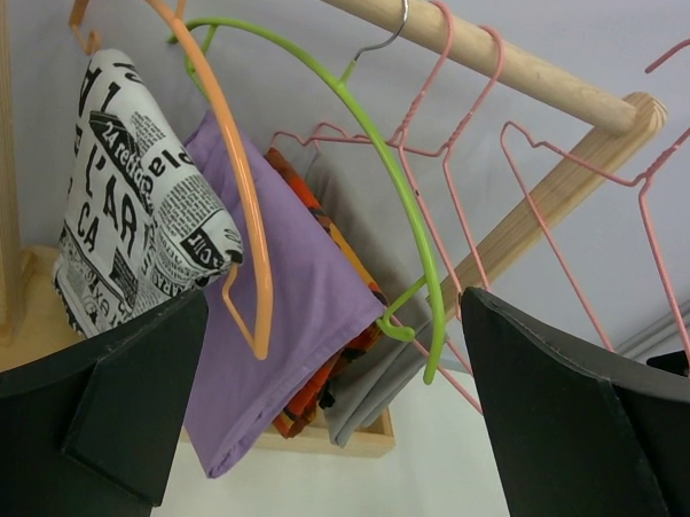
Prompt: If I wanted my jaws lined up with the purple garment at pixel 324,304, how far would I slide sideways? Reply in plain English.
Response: The left/right displacement of the purple garment at pixel 324,304 relative to the tool tip is 0.2 inches left.

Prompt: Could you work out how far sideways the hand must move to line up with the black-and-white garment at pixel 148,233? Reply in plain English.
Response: The TCP must translate sideways to align with the black-and-white garment at pixel 148,233, by 5.7 inches left.

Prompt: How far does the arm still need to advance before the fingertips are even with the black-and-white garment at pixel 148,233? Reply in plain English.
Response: Only counting the approach direction, the black-and-white garment at pixel 148,233 is forward of the fingertip plane by 5.8 inches.

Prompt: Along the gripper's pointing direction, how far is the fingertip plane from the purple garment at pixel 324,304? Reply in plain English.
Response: The fingertips would come level with the purple garment at pixel 324,304 after a forward move of 4.6 inches.

